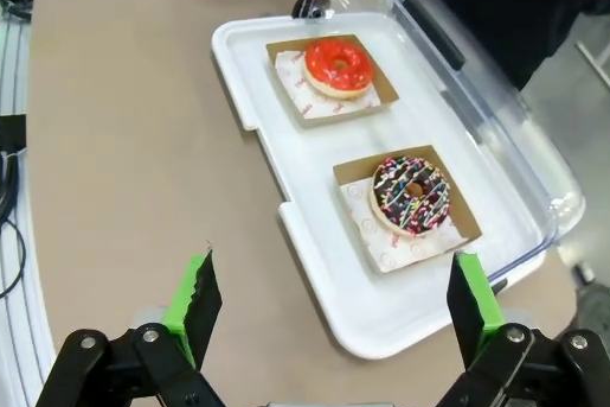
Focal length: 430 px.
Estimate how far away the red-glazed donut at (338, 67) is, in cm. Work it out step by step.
Physical size ≈ 9.1 cm
Opposite edges: (305, 67), (372, 67)
Apparent size = 372 - 305 = 67 px
Depth = focal length × physical size / apparent size = 430 × 9.1 / 67 = 58.4 cm
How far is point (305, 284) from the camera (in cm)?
41.5
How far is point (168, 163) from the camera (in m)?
0.451
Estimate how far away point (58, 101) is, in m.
0.453
